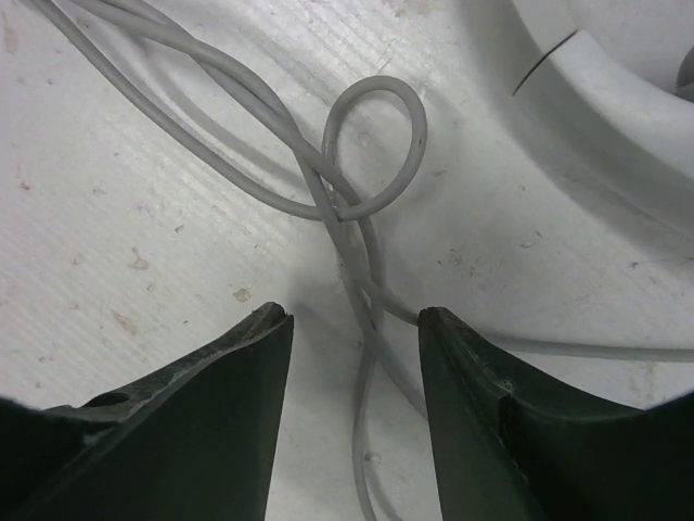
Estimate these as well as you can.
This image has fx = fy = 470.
The spot at (320, 72) lies at roughly 143 millimeters from the camera.
The spot at (375, 248) lies at a distance from the spot at (232, 136) of about 58 millimeters.
As the crow flies, the spot at (210, 208) to the spot at (502, 135) is 96 millimeters.
From where the picture was taken, the spot at (210, 208) is about 157 millimeters away.
The 3D distance between the spot at (132, 297) and the spot at (280, 228) comes to 59 millimeters.
The depth of the spot at (280, 228) is 157 millimeters.
